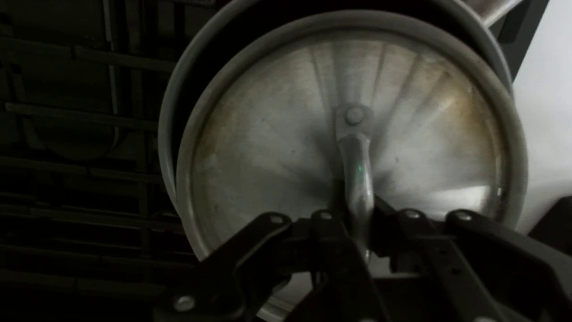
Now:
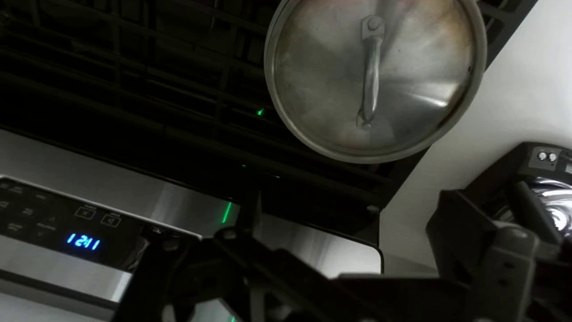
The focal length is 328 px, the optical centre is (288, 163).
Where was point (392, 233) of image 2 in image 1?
out of view
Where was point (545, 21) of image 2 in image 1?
[551, 48]
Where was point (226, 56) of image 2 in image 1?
[138, 173]
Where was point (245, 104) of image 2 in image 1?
[181, 228]
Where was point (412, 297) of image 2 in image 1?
on the gripper
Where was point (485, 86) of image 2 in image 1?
hidden
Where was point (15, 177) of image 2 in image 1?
out of view
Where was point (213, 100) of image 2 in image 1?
[135, 232]
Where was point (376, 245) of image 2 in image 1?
out of view
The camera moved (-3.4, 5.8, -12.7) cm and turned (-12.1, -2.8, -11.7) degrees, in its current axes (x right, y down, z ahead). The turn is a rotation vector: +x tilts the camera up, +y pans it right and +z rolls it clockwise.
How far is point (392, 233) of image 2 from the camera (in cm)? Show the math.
Match in image 1: out of view, so can't triangulate
Depth by eye ~ 62.7 cm
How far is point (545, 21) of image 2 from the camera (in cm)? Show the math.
Match in image 1: (551, 48)
Lens distortion: small
Corrected for the turn = (551, 48) rotated by (12.1, 2.8, 11.7) degrees = (632, 24)
Shift in x = 632 - 545 = 87 px
Pixels from centre = 632 - 288 = 344 px
Depth = (focal length * move right - pixels from centre * move ahead) / shift = (328 * (-3.4) - 344 * (-12.7)) / 87 = (-1115.2 - (-4368.8)) / 87 = 3253.6 / 87 = 37.4 cm
